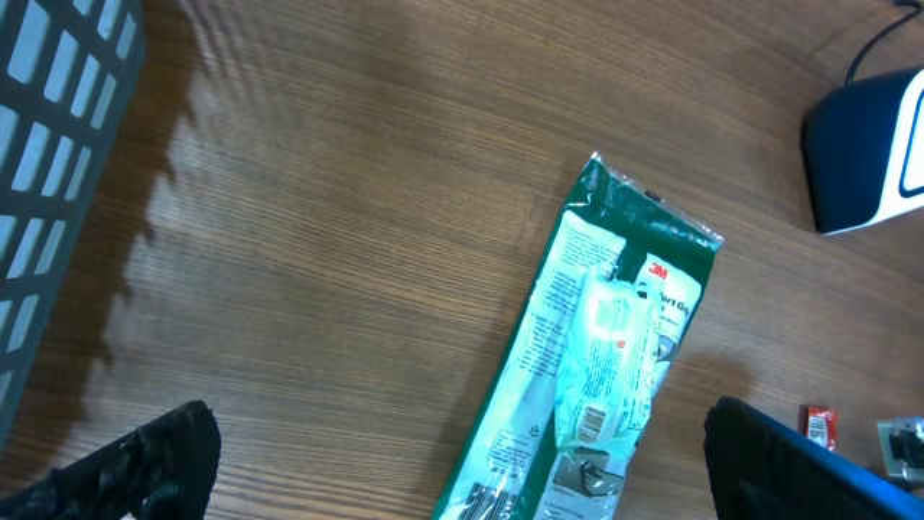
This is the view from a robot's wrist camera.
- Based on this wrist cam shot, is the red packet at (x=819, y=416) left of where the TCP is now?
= No
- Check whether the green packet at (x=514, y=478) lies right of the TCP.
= Yes
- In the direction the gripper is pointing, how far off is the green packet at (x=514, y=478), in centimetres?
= 15
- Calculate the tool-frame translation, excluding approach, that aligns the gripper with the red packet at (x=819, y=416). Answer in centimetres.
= right: 31, down: 23
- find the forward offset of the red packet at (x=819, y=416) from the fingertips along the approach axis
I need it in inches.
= 9
